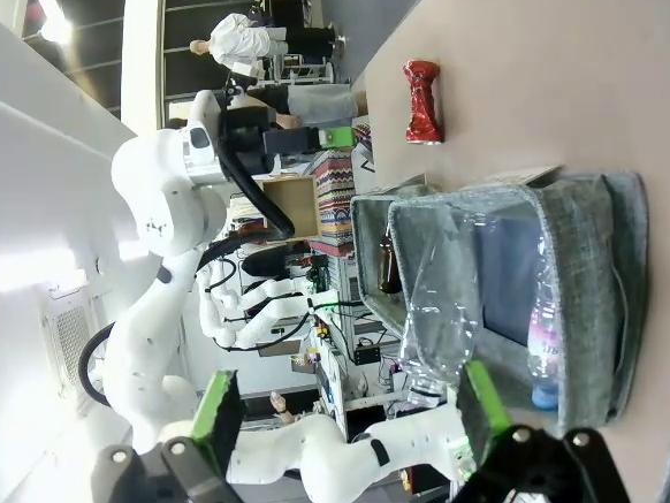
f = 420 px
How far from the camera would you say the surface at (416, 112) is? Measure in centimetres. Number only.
56
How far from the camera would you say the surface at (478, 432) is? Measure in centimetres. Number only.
11
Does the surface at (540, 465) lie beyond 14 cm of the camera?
no
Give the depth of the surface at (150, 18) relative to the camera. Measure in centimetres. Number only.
501
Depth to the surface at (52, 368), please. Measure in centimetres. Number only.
222
